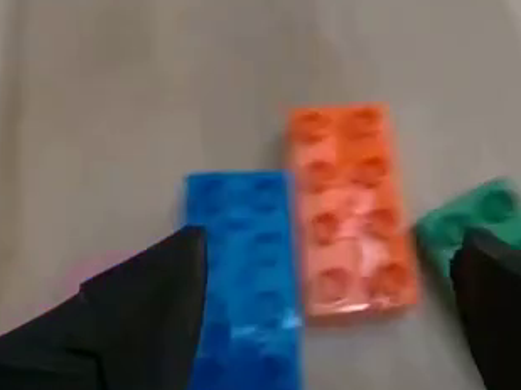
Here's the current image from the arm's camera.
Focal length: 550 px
Question: Is a finger opening of 1 cm too small for the orange block at column 358, row 259?
A. Yes
B. No
Answer: A. Yes

Question: Relative position in the image: is the orange block at column 358, row 259 right or left of the blue block at column 245, row 370?
A. right
B. left
Answer: A. right

Question: what move in the camera's directions, left/right, up/down and forward/back, gets the green block at column 489, row 208 to where the orange block at column 358, row 259 is?
A. 4.0 cm to the left, 1.3 cm down and 0.7 cm back
B. 4.0 cm to the right, 1.3 cm down and 0.7 cm back
Answer: A. 4.0 cm to the left, 1.3 cm down and 0.7 cm back

Question: Toward the blue block at column 245, row 370, does the green block at column 489, row 208 need to move up or down in the image?
A. up
B. down
Answer: B. down

